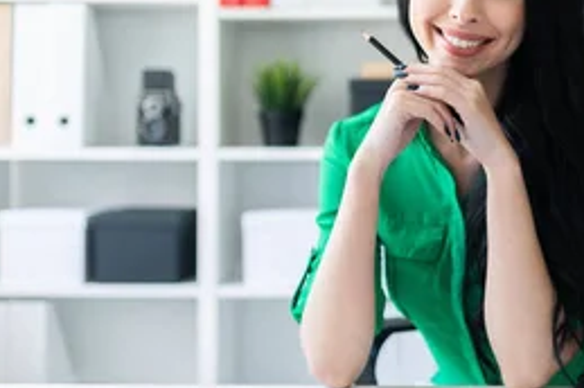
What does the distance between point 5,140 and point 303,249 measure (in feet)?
2.47

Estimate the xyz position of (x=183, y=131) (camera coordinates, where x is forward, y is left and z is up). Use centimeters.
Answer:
(346, 28, 16)

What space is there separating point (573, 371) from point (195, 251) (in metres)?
1.76

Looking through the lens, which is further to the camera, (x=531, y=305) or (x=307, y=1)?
(x=307, y=1)

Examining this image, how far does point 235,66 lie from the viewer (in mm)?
3434

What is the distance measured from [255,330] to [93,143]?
0.63 m

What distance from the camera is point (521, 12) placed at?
1685 millimetres

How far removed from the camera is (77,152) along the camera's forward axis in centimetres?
320

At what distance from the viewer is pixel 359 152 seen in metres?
1.62

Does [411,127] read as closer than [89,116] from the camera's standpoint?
Yes

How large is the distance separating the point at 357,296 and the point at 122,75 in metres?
2.00

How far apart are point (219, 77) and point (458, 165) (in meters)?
1.48

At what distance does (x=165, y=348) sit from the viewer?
11.5ft

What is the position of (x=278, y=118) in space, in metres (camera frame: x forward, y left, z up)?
(3.22, 0.03, 0.18)

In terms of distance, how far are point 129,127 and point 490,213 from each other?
6.57 ft

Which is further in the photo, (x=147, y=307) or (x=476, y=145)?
(x=147, y=307)

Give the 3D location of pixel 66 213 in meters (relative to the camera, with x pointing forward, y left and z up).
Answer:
(3.22, 0.53, -0.05)

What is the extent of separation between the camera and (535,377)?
146 cm

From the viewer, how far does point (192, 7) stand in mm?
3435

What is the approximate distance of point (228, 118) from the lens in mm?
3371

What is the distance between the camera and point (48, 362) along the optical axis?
3.26 m
